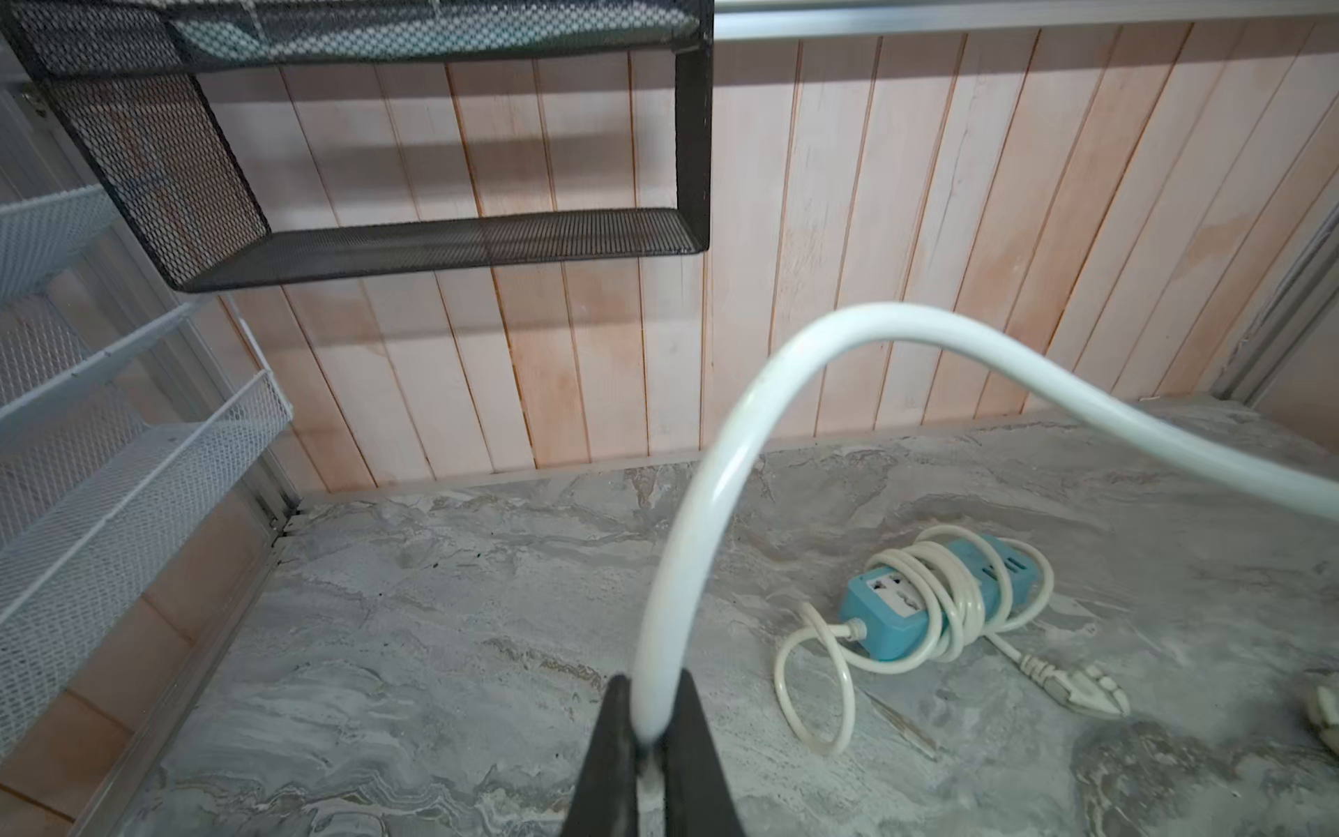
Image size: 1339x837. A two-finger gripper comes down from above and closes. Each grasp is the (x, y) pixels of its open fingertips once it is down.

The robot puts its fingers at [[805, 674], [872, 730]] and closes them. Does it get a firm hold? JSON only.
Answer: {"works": false, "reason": "slips"}

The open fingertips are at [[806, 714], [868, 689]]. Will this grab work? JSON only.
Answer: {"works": true}

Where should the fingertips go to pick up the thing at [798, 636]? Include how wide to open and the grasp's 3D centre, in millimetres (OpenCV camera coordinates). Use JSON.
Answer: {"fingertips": [[791, 670], [853, 668]], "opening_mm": 39, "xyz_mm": [104, 142, 296]}

